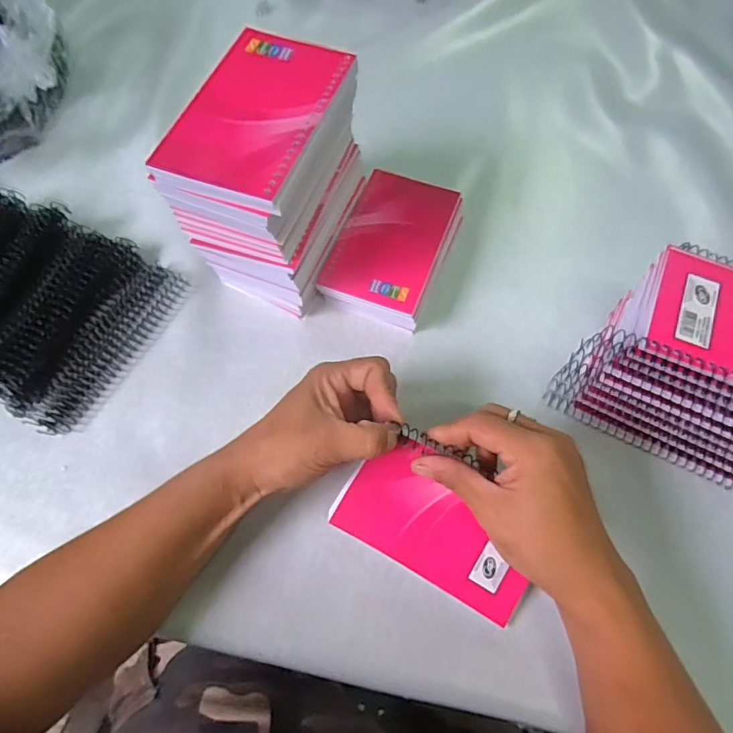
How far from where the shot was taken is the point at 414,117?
1.621 feet

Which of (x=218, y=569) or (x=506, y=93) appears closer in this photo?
(x=218, y=569)

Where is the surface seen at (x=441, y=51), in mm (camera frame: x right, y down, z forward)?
(82, -347, 521)

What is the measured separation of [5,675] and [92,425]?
165mm

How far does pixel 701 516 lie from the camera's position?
330 millimetres

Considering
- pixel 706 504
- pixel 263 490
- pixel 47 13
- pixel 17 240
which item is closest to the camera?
pixel 263 490

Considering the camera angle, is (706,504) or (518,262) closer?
(706,504)

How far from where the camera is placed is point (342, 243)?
1.261 feet

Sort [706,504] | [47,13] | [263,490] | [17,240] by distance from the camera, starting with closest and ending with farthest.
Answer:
[263,490]
[706,504]
[17,240]
[47,13]

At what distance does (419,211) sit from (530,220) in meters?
0.122

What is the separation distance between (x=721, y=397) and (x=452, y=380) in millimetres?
171

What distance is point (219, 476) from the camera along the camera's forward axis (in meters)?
0.286

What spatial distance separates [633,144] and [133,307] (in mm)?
491

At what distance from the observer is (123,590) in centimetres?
26.2

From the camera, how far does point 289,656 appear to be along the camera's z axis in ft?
0.979

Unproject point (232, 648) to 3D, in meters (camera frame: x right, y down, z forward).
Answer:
(-0.084, 0.178, 0.298)

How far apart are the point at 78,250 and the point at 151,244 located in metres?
0.056

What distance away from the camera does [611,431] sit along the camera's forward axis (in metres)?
0.348

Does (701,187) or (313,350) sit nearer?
(313,350)

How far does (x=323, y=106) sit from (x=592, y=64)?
37.3 cm

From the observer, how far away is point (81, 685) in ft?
0.860

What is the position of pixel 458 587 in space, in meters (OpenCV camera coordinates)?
(0.060, 0.143, 0.306)

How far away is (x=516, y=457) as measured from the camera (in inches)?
9.87
